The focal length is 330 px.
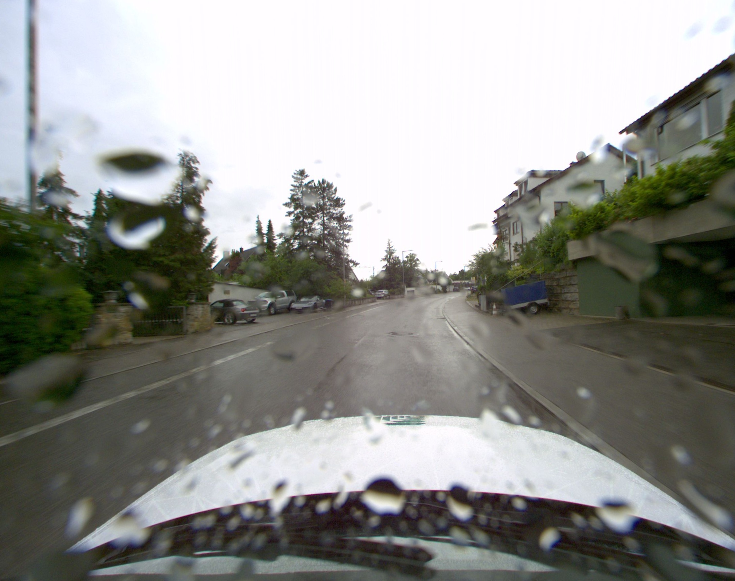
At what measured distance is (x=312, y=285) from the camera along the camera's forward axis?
29737mm

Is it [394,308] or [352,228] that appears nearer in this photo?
[394,308]

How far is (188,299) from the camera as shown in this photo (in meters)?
14.5

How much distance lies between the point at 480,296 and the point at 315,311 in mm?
11926

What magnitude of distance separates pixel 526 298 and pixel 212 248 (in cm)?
1715

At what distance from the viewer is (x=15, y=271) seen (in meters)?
5.95

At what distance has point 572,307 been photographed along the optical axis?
1492 centimetres

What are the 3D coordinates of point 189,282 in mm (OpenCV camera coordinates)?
(-7575, -324, 14784)

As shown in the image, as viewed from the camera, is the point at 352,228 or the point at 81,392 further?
the point at 352,228

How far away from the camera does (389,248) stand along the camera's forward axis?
2346 inches

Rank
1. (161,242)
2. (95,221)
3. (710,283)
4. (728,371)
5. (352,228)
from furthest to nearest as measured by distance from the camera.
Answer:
(352,228)
(161,242)
(95,221)
(710,283)
(728,371)

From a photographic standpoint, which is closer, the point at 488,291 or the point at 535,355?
the point at 535,355

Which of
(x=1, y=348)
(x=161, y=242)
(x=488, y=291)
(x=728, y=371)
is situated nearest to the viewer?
(x=728, y=371)

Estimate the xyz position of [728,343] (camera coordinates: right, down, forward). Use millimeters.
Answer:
(7262, 1056, 5965)

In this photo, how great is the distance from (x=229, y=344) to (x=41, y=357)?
14.0ft

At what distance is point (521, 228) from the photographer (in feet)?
103

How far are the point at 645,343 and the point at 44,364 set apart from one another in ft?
41.3

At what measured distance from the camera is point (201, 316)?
14788 mm

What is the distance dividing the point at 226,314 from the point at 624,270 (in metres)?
17.6

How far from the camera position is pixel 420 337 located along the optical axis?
11.2 meters

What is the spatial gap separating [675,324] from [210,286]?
17.2 metres

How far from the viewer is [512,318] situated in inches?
602

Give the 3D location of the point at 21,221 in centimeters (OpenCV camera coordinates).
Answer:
(-534, -106, 555)
